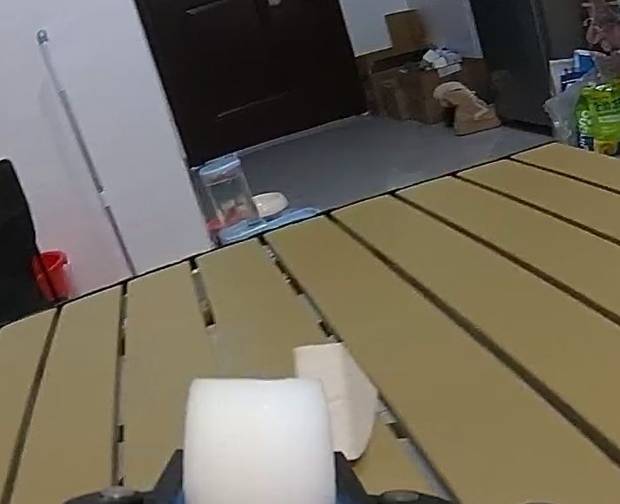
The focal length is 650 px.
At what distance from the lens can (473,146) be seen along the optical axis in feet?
8.99

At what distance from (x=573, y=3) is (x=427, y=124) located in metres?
1.23

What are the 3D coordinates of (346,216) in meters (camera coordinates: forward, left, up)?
(0.523, -0.030, 0.029)

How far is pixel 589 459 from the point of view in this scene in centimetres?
19.8

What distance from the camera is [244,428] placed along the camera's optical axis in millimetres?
113

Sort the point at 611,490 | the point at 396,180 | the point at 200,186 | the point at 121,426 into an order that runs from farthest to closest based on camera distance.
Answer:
the point at 396,180
the point at 200,186
the point at 121,426
the point at 611,490

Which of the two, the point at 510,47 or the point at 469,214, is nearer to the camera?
the point at 469,214

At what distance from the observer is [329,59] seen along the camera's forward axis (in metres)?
3.96

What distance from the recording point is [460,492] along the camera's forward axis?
20.2 centimetres

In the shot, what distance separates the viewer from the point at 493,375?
10.28 inches

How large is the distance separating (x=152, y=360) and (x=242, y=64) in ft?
12.14

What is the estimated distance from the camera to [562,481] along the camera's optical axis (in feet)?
0.63

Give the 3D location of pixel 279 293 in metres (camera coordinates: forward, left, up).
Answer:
(0.408, 0.019, -0.026)

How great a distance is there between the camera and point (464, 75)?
3252 mm

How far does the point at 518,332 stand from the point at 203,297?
230mm

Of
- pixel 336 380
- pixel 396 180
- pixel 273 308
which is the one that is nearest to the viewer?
pixel 336 380

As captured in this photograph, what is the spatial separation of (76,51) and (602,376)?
1577mm

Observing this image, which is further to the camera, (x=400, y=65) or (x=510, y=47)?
(x=400, y=65)

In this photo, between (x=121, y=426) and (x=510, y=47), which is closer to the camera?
(x=121, y=426)

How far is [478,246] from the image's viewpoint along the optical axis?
39.3 centimetres

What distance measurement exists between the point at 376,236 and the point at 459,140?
258.2 centimetres

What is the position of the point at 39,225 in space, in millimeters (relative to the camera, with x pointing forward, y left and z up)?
(1613, 718, 82)

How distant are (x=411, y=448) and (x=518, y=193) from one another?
287 mm
